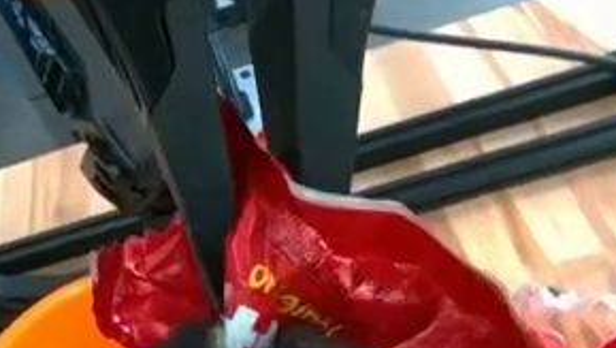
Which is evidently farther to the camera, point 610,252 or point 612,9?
point 612,9

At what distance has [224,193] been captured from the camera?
0.363 ft

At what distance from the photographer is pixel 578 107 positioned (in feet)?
1.76

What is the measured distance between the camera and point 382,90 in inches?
23.46

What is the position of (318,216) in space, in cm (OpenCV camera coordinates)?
(0.1, 0.7, 11.0)

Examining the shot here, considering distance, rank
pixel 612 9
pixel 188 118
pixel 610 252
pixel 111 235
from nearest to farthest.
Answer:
pixel 188 118, pixel 610 252, pixel 111 235, pixel 612 9

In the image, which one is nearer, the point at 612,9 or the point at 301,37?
the point at 301,37

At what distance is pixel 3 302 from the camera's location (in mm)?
465

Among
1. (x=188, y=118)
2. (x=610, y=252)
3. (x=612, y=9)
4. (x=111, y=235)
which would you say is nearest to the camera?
(x=188, y=118)

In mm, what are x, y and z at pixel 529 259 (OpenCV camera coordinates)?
(139, 55, 466)

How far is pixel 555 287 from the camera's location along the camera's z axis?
1.478 feet

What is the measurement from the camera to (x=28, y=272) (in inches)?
20.49

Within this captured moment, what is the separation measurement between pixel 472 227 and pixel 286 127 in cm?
39.3

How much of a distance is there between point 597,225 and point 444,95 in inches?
6.34

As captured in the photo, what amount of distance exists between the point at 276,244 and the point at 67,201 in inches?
20.08

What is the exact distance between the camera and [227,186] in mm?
111

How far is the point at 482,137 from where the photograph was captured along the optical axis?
535mm

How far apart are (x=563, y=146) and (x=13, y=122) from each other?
1756 millimetres

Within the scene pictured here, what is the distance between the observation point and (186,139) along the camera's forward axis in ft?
0.35

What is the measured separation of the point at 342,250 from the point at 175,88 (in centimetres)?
3.6

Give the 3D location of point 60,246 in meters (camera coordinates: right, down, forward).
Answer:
(-0.192, 0.055, 0.518)

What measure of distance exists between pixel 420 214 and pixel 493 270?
66 millimetres

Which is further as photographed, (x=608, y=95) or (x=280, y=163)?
(x=608, y=95)
